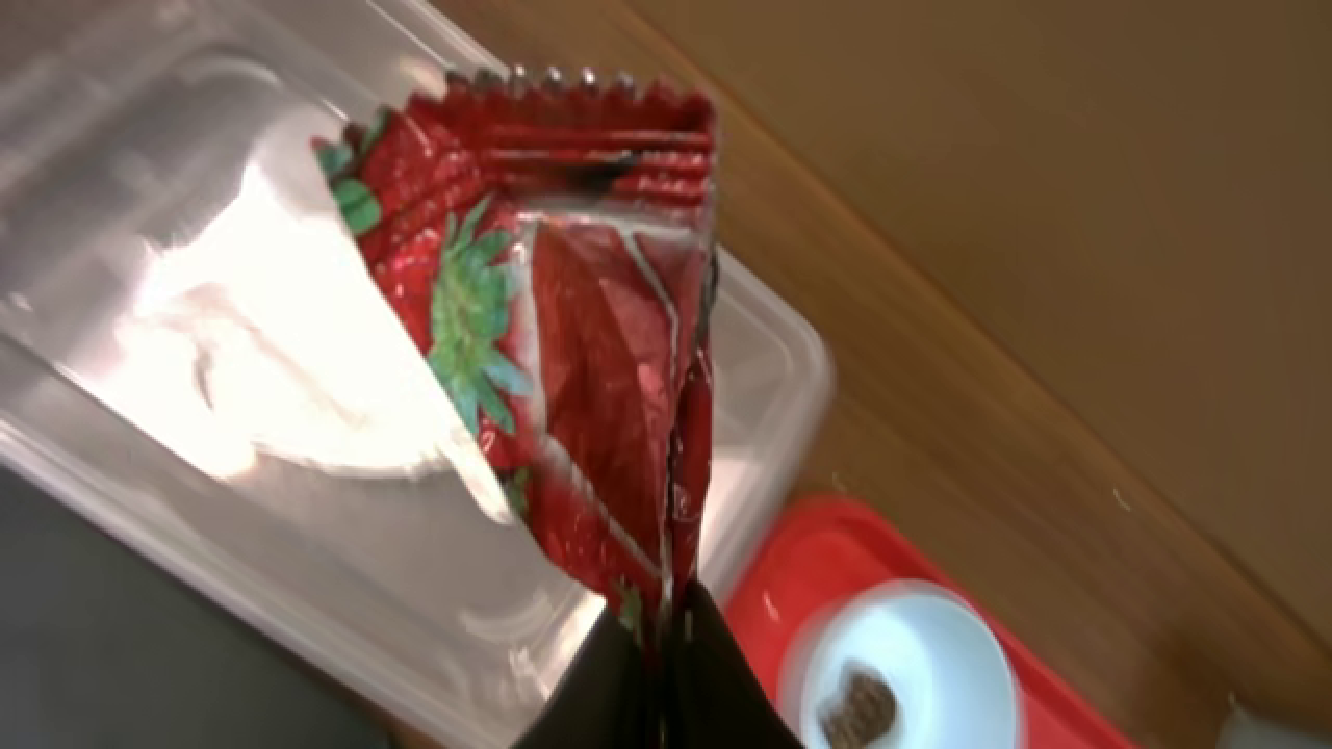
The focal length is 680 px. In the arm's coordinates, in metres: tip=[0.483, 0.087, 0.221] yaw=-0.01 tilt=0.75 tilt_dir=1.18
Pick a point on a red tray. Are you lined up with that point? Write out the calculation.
Red tray: at (835, 552)
Where the gripper would land if it went straight down: (498, 557)
Error right in the picture: about 0.177 m
Error up in the picture: about 0.003 m
Picture right, in the arm's axes = (cos(yaw), sin(yaw)) = (cos(-0.01), sin(-0.01)) = (1.000, -0.010)
Picture up, in the arm's axes = (-sin(yaw), cos(yaw)) = (0.010, 1.000)
Move = error right * picture right + error up * picture up = 0.177 * (1.000, -0.010) + 0.003 * (0.010, 1.000) = (0.177, 0.001) m
Goal = tip + move = (0.483, 0.087) + (0.177, 0.001) = (0.660, 0.088) m
Distance to move = sqrt(0.177^2 + 0.001^2) = 0.177 m
Lined up (within 0.02 m)? 0.177 >= 0.02, so no
